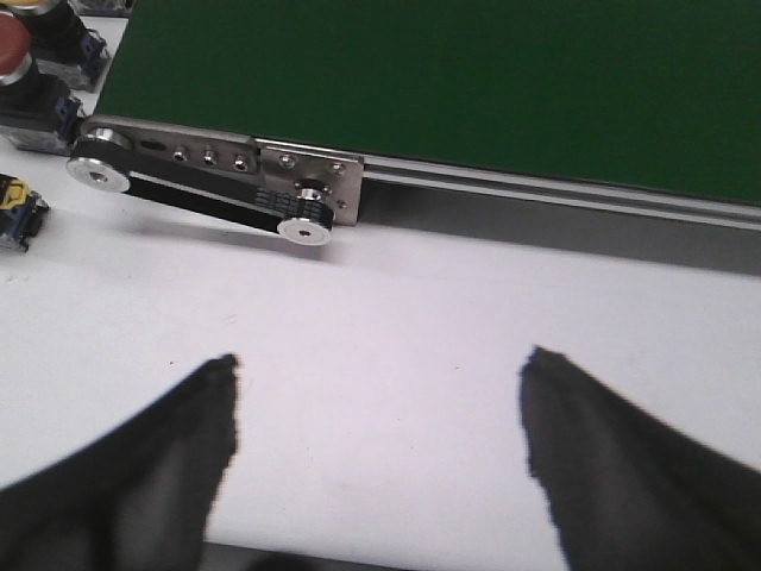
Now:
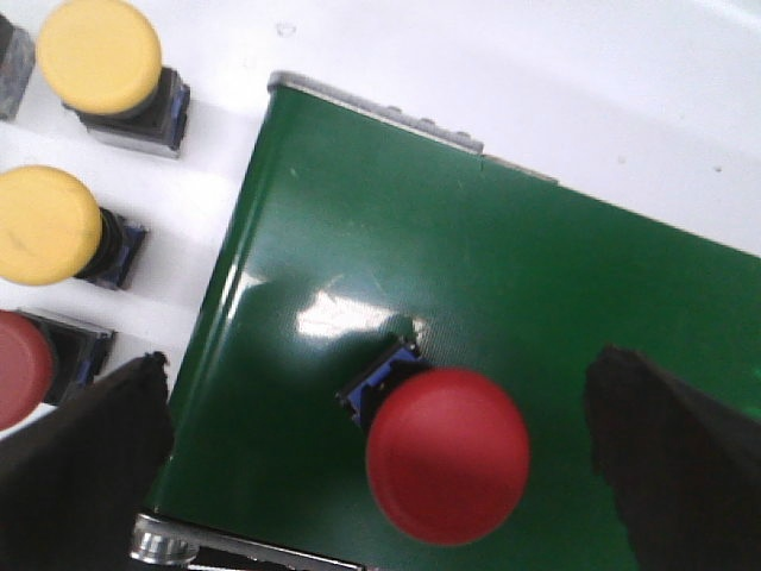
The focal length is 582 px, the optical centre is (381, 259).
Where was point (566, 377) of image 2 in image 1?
[389, 24]
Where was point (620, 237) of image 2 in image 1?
out of view
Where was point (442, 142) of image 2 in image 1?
out of view
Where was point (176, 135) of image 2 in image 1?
out of view
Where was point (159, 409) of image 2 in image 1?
on the gripper
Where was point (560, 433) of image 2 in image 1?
[391, 55]
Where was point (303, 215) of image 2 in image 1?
out of view
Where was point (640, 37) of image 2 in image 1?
out of view
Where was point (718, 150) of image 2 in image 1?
out of view
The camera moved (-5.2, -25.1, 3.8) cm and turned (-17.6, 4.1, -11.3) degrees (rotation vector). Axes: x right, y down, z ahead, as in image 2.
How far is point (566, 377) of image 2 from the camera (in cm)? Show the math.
Match in image 1: (389, 24)
Lens distortion: small
Corrected for the turn = (389, 24) rotated by (17.6, -4.1, 11.3) degrees = (420, -217)
Shift in y = -217 - 377 = -594 px
Pixels from centre = -217 - 259 = -476 px
Depth = (focal length * move down - pixels from centre * move ahead) / shift = (582 * (-25.1) - (-476) * 3.8) / (-594) = (-14608.2 - (-1808.8)) / (-594) = -12799.4 / (-594) = 21.5 cm
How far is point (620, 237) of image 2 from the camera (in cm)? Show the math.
Match in image 1: out of view, so can't triangulate
Depth: about 22.3 cm
